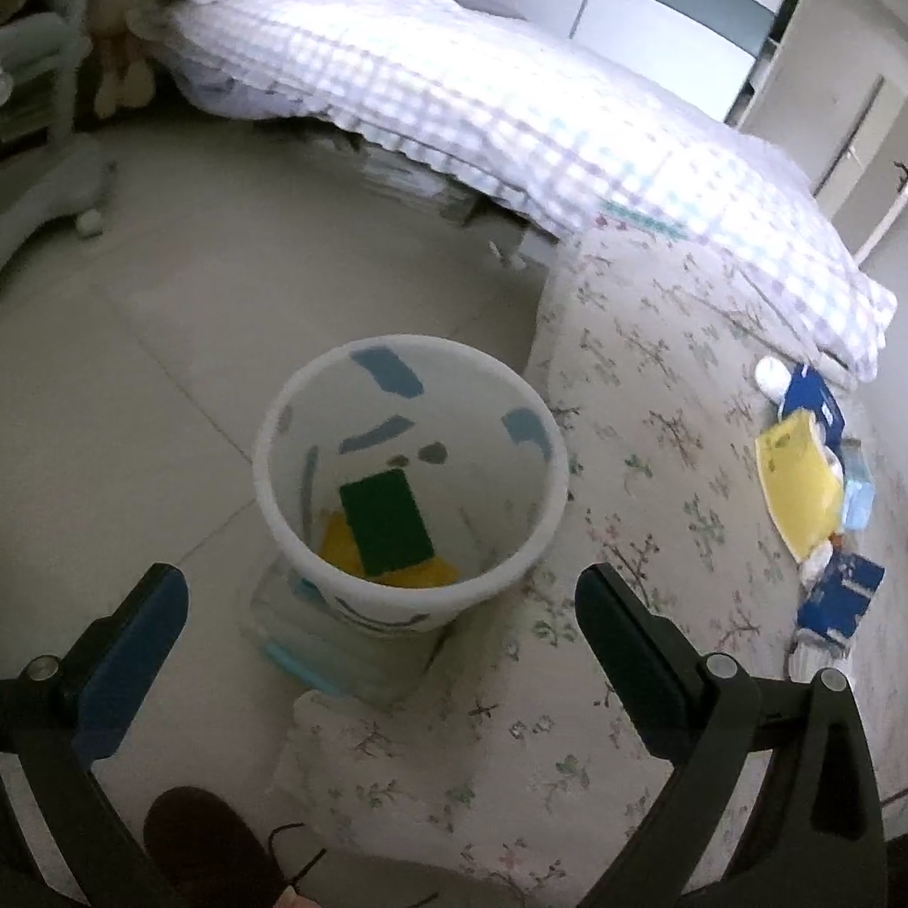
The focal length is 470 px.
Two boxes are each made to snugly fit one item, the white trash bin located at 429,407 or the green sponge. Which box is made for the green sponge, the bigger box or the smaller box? the smaller box
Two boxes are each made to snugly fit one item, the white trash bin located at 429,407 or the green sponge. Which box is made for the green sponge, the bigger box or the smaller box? the smaller box
